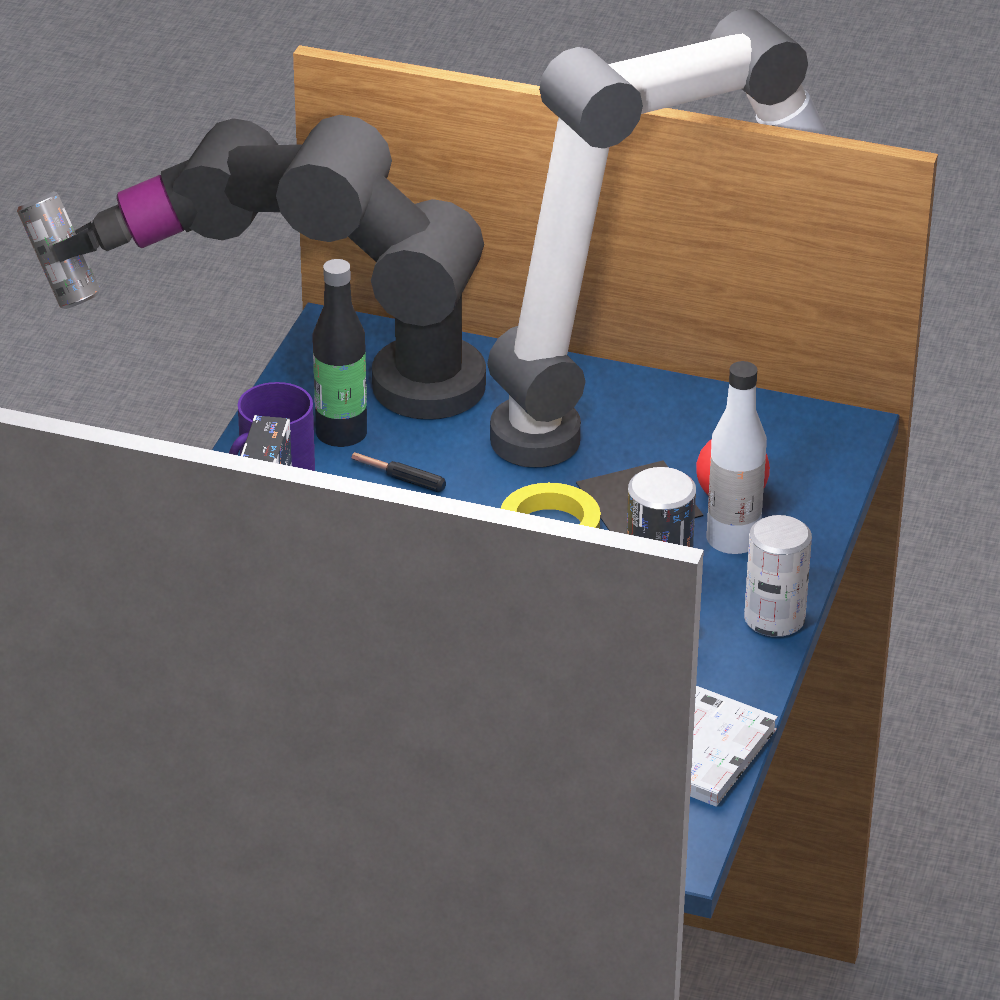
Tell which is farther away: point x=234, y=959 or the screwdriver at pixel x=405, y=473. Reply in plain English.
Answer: The screwdriver at pixel x=405, y=473.
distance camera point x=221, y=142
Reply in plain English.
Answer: Close to 398 centimetres.
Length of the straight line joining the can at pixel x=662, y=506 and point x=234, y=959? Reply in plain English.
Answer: Estimated: 70 centimetres.
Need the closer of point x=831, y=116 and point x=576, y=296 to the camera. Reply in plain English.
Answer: It looks like point x=576, y=296 is nearer.
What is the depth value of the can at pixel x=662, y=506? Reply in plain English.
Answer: It's roughly 363 centimetres from the lens.
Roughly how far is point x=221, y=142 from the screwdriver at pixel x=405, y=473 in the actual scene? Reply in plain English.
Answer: Around 48 centimetres, point to point.
